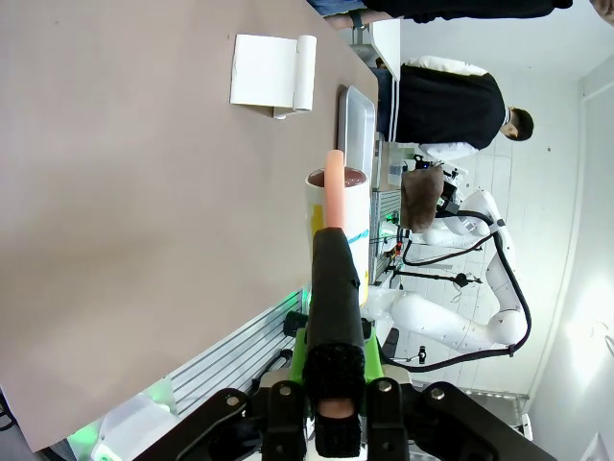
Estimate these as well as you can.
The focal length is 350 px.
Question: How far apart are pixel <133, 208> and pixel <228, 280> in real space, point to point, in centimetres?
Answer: 20.5 centimetres

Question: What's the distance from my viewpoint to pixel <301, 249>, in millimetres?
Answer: 723 millimetres

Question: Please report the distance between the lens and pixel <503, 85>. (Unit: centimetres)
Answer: 315.2 centimetres

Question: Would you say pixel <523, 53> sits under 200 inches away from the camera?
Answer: yes

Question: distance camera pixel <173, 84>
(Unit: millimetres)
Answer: 340 millimetres

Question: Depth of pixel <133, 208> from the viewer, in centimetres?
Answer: 32.0 centimetres

